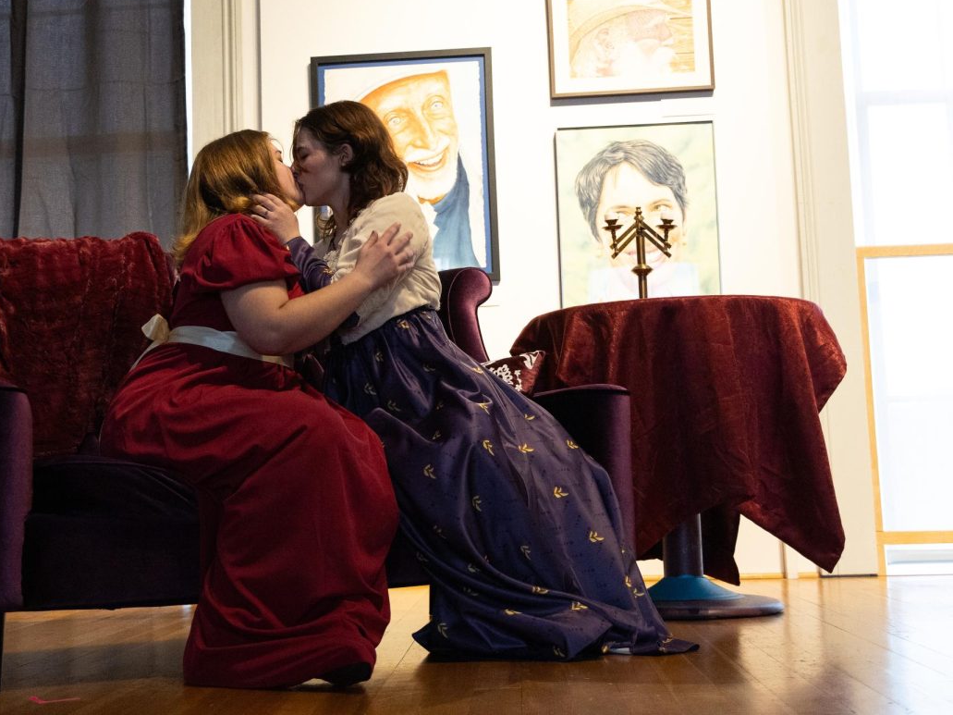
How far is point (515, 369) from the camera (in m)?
2.498
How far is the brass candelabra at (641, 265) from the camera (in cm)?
327.9
